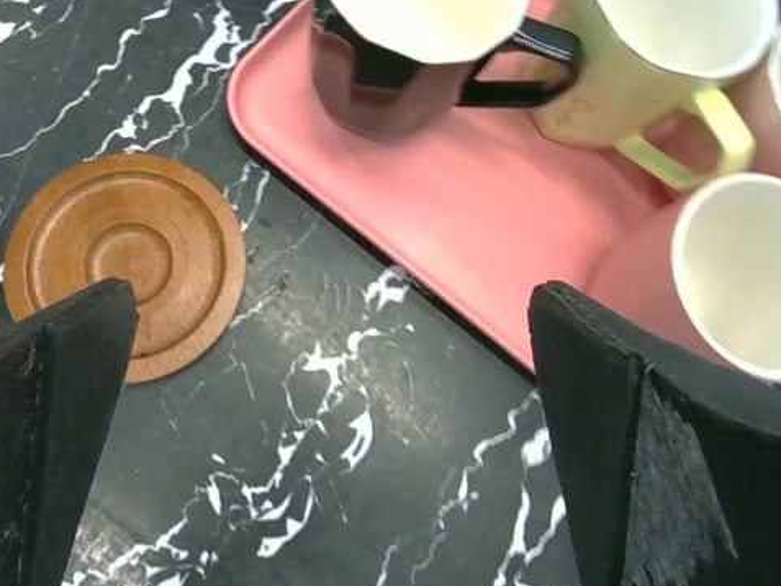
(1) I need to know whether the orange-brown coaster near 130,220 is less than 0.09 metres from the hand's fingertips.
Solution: No
